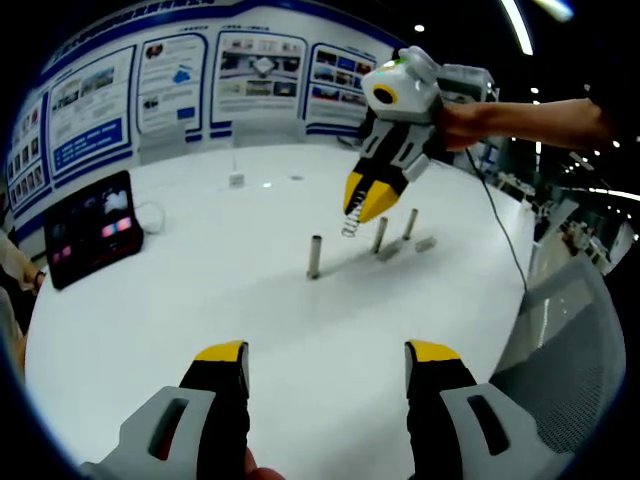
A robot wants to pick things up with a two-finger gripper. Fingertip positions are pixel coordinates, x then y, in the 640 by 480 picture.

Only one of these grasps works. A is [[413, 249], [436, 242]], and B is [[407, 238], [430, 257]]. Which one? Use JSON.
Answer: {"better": "A", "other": "blocked"}

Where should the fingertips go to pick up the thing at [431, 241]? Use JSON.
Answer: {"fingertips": [[410, 248], [437, 242]]}

